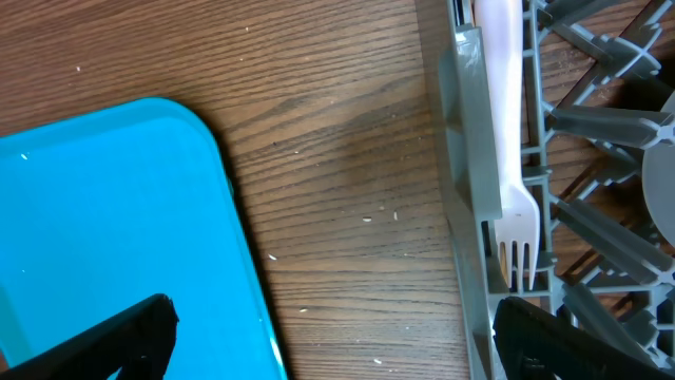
<question>Which way should you move, and how far in each direction, so you point directly at the white fork? Reply in plain English.</question>
<answer>You'd go 82mm to the right and 60mm up.</answer>
<question>What forward advance puts the fingertips level with the white fork? Reply in plain English.</question>
<answer>Approx. 110mm.</answer>
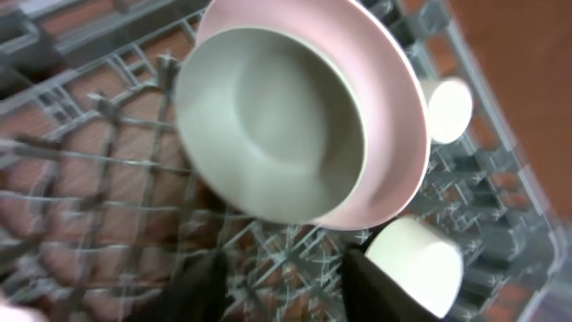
<question>What forward advance puts the fingertips level with the dishwasher rack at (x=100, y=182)? Reply in plain English.</question>
<answer>Approx. 156mm.</answer>
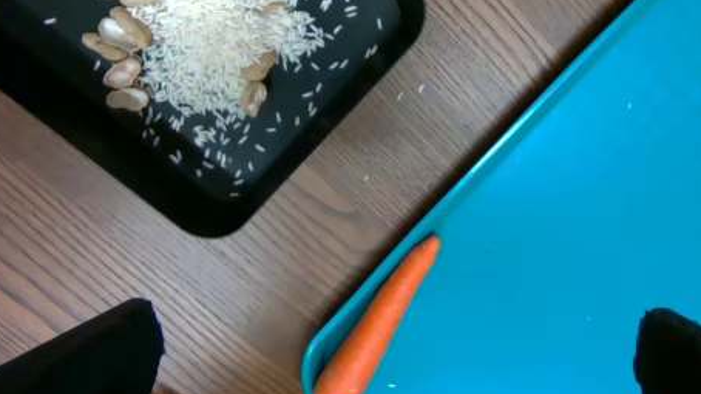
<question>What forward advance puts the fingertips level with the teal tray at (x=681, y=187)? Reply in plain English.</question>
<answer>Approx. 224mm.</answer>
